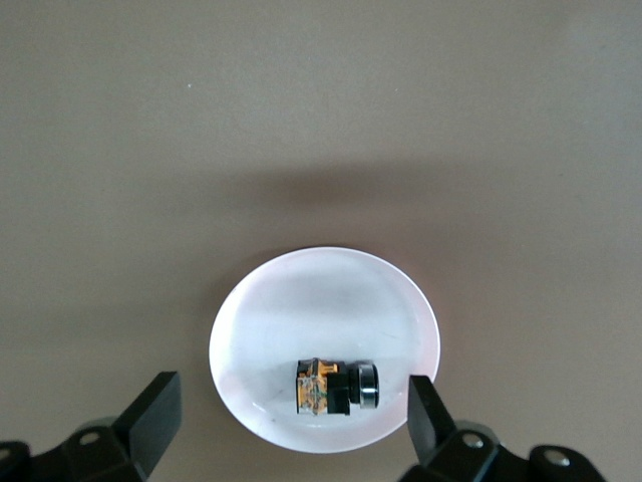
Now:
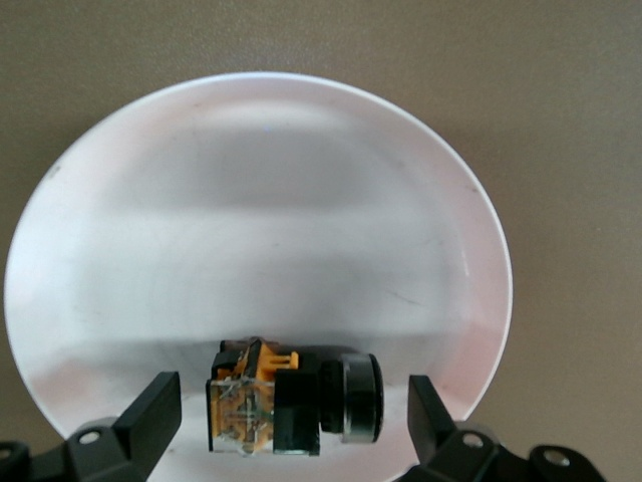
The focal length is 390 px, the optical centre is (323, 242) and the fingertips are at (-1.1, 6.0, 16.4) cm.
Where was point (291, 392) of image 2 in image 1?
[334, 382]
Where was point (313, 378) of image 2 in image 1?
[344, 376]
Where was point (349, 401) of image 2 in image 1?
[362, 387]
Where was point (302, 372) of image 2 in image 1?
[339, 373]
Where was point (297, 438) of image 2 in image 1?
[338, 406]
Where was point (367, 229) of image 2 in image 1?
[367, 303]
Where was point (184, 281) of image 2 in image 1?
[280, 332]
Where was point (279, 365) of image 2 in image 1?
[328, 370]
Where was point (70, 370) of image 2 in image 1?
[230, 375]
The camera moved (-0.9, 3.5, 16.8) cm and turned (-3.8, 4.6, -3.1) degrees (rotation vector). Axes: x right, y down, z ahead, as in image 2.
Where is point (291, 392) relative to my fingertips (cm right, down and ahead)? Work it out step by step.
In image 1: (334, 382)
Lens distortion: small, but the point shifts too little to triangulate reliably
Depth by eye: about 14.4 cm
Right of the camera = (x - centre x) * depth / focal length = (291 - 323) * 14.4 / 390 = -1.2 cm
Down from the camera = (y - centre y) * depth / focal length = (392 - 242) * 14.4 / 390 = 5.5 cm
Offset = (right, down, depth) - fingertips = (-1.2, 5.5, 14.4) - (-1.1, 6.0, 16.4) = (-0.1, -0.5, -2.0) cm
Would closing now pinch that exact spot? yes
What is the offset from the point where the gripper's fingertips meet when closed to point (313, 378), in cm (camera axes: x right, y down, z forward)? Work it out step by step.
In image 1: (344, 376)
Lens distortion: small
Corrected for the turn = (344, 376) rotated by (3.8, -4.6, 3.1) degrees = (306, 348)
Disparity in y = 348 - 378 = -30 px
Pixels from centre = 348 - 242 = 106 px
Depth = (focal length * move down - pixels from centre * move ahead) / disparity = (390 * 3.5 - 106 * 16.8) / (-30) = (1365 - 1780.8) / (-30) = -415.8 / (-30) = 13.9 cm
Right of the camera = (x - centre x) * depth / focal length = (313 - 323) * 13.9 / 390 = -0.4 cm
Down from the camera = (y - centre y) * depth / focal length = (378 - 242) * 13.9 / 390 = 4.8 cm
Offset = (right, down, depth) - fingertips = (-0.4, 4.8, 13.9) - (-1.1, 6.0, 16.4) = (0.7, -1.2, -2.5) cm
Would closing now pinch that exact spot? maybe
